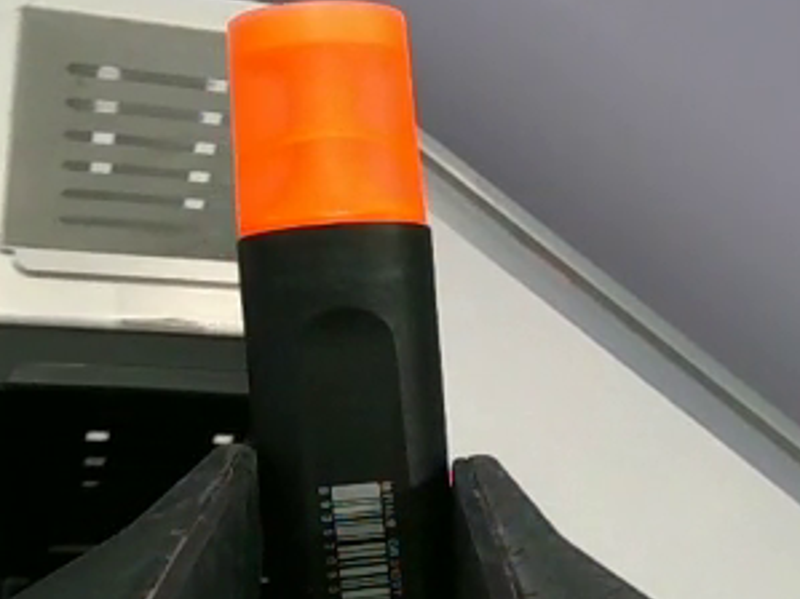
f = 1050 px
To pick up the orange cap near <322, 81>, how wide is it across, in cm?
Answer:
2.5 centimeters
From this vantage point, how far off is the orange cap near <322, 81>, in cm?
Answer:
14.1 centimeters
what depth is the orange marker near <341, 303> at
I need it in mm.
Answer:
137 millimeters
